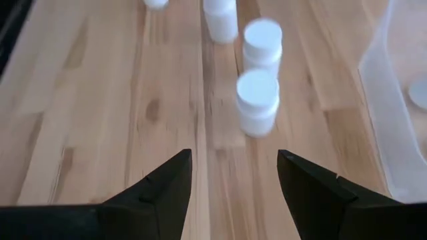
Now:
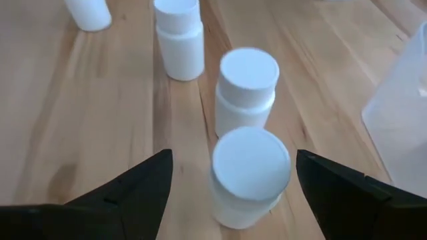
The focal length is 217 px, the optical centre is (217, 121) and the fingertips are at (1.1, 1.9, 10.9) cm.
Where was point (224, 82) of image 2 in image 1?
[247, 45]
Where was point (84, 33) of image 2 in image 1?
[150, 12]
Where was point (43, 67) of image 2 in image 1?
[128, 39]
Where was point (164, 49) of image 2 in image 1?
[209, 22]
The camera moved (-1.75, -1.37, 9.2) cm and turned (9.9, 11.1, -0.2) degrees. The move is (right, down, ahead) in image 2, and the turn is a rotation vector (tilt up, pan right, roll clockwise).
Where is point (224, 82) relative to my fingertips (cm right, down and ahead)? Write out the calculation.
Same point in image 1: (247, 45)
Lens distortion: small
Without the rotation = (247, 45) rotated by (-9.9, -11.1, 0.2) degrees = (204, 86)
Parallax in x = 204 − 224 = -20 px
Pixels from centre = 204 − 217 = -13 px
Depth = (focal length × move right − pixels from centre × move ahead) / parallax = (217 × (-1.75) − (-13) × 9.2) / (-20) = (-379.75 − (-119.6)) / (-20) = -260.15 / (-20) = 13.0 cm
Right of the camera = (x − centre x) × depth / focal length = (224 − 217) × 13.0 / 217 = 0.4 cm
Down from the camera = (y − centre y) × depth / focal length = (82 − 121) × 13.0 / 217 = -2.3 cm
From the fingertips = (right, down, depth) − fingertips = (0.4, -2.3, 13.0) − (1.1, 1.9, 10.9) = (-0.7, -4.2, 2.1) cm
Is that point where the fingertips would close? no
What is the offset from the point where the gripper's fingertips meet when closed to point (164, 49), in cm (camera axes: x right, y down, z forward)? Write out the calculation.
Same point in image 1: (209, 22)
Lens distortion: small, but there's too little parallax to triangulate reliably
Depth ≈ 19.0 cm
Right of the camera = (x − centre x) × depth / focal length = (164 − 217) × 19.0 / 217 = -4.6 cm
Down from the camera = (y − centre y) × depth / focal length = (49 − 121) × 19.0 / 217 = -6.3 cm
From the fingertips = (right, down, depth) − fingertips = (-4.6, -6.3, 19.0) − (1.1, 1.9, 10.9) = (-5.7, -8.2, 8.1) cm
Is that point where the fingertips would close? no
